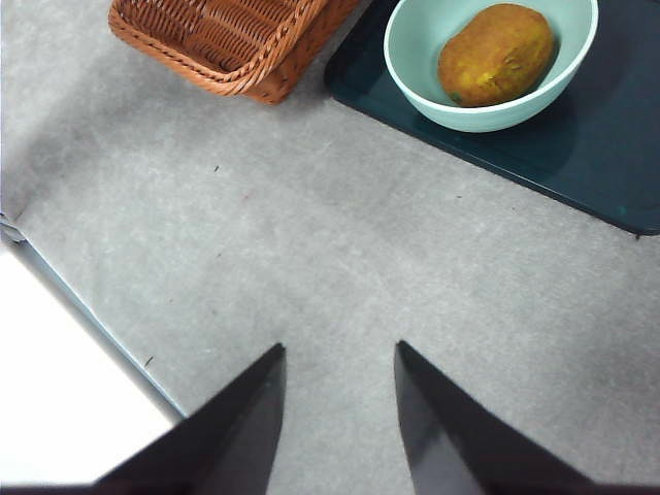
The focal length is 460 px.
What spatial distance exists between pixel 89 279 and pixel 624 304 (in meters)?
0.386

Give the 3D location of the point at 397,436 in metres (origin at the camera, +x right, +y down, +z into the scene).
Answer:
(0.034, 0.111, 0.271)

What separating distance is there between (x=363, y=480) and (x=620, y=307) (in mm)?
173

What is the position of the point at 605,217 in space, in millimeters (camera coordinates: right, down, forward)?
(154, -17, 269)

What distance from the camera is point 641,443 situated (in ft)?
0.764

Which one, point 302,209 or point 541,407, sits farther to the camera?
point 302,209

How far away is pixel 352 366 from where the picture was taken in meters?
0.293

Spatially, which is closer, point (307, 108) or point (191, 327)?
point (191, 327)

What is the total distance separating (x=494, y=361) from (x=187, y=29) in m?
0.390

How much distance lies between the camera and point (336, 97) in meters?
0.364

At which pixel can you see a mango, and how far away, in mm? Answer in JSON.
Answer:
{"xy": [495, 54], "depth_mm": 278}

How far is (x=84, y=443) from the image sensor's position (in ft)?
1.104

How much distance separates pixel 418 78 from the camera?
0.310 m

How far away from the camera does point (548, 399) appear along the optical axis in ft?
0.829

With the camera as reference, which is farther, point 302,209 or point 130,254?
point 130,254

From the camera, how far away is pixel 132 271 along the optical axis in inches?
14.76

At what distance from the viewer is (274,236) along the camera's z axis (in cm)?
34.2

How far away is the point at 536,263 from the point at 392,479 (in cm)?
15.0
